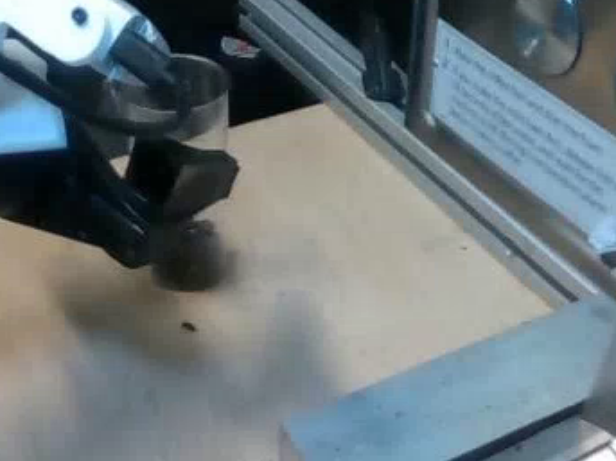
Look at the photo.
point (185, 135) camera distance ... 49.8 centimetres
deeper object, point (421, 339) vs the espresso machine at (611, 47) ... point (421, 339)
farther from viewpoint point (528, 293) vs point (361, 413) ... point (528, 293)
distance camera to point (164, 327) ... 54.8 centimetres
